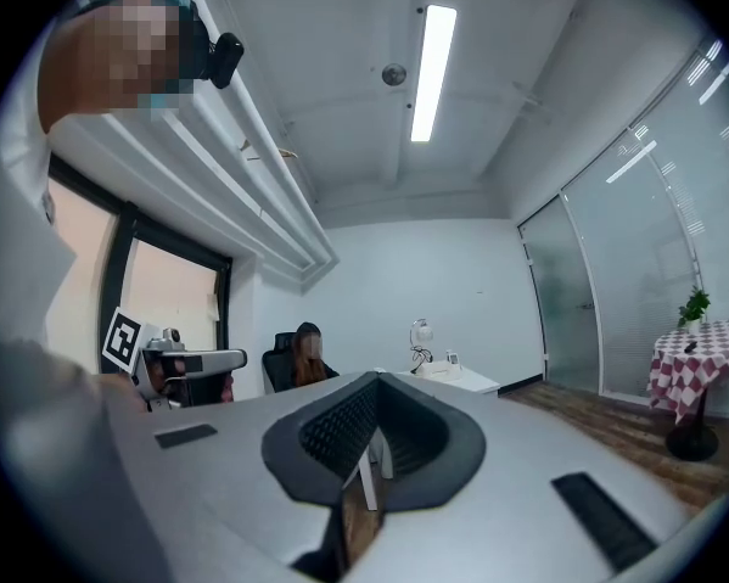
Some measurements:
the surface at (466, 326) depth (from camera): 7 ft.
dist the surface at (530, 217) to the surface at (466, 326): 6 ft.
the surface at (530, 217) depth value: 6 ft.
